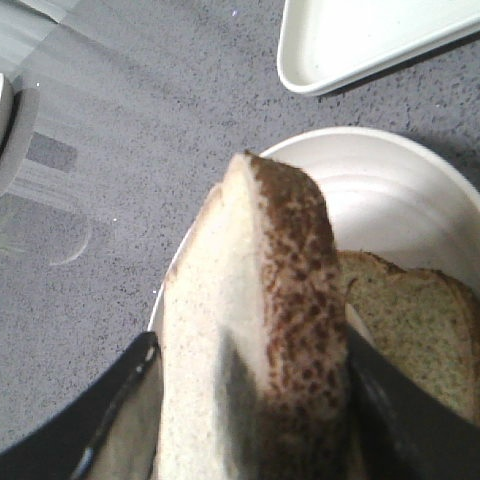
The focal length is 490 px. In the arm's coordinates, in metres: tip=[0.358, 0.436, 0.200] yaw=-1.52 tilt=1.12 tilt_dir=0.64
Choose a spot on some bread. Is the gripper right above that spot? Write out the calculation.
Bread: at (425, 320)
Where the gripper would land: (249, 363)
Gap right in the picture: about 0.010 m
Gap up in the picture: about 0.021 m
Picture right, in the arm's axes = (cos(yaw), sin(yaw)) = (cos(-1.52), sin(-1.52)) = (0.051, -0.999)
Picture up, in the arm's axes = (-sin(yaw), cos(yaw)) = (0.999, 0.051)
Move = gap right * picture right + gap up * picture up = 0.010 * (0.051, -0.999) + 0.021 * (0.999, 0.051) = (0.021, -0.009) m
Target = tip + move = (0.358, 0.436) + (0.021, -0.009) = (0.379, 0.427) m
Length of the move = sqrt(0.021^2 + (-0.009)^2) = 0.023 m
Lined up (within 0.02 m)? 0.023 >= 0.02, so no
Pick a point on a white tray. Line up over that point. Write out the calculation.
White tray: at (336, 42)
Where the gripper would land: (249, 363)
Gap right in the picture: about -0.019 m (measured in the arm's xy plane; from this camera angle, the point appears right of the landing spot)
Gap up in the picture: about 0.183 m
Picture right, in the arm's axes = (cos(yaw), sin(yaw)) = (cos(-1.52), sin(-1.52)) = (0.051, -0.999)
Picture up, in the arm's axes = (-sin(yaw), cos(yaw)) = (0.999, 0.051)
Move = gap right * picture right + gap up * picture up = -0.019 * (0.051, -0.999) + 0.183 * (0.999, 0.051) = (0.182, 0.028) m
Target = tip + move = (0.358, 0.436) + (0.182, 0.028) = (0.540, 0.464) m
Length of the move = sqrt(0.182^2 + 0.028^2) = 0.184 m
Already lined up (within 0.02 m)? 0.184 >= 0.02, so no
